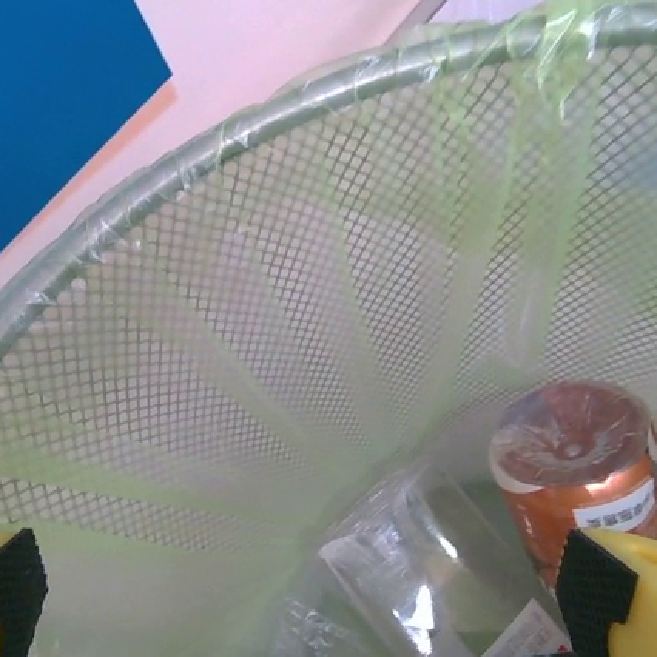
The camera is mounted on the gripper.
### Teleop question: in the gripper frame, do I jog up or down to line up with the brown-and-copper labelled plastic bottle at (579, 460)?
In the tool frame, the vertical direction toward the brown-and-copper labelled plastic bottle at (579, 460) is down.

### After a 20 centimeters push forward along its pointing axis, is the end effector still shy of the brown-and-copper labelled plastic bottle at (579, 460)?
No

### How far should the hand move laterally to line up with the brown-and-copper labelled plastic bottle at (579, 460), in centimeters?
The side offset from the fingertips to the brown-and-copper labelled plastic bottle at (579, 460) works out to 9.7 centimeters to the right.

